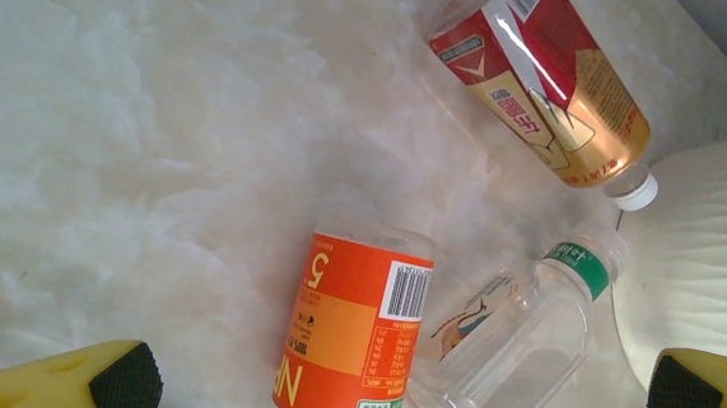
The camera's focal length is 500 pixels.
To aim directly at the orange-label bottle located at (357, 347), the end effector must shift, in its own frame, down.
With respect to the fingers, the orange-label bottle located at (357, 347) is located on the left.
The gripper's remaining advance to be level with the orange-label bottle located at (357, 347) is 8 cm.
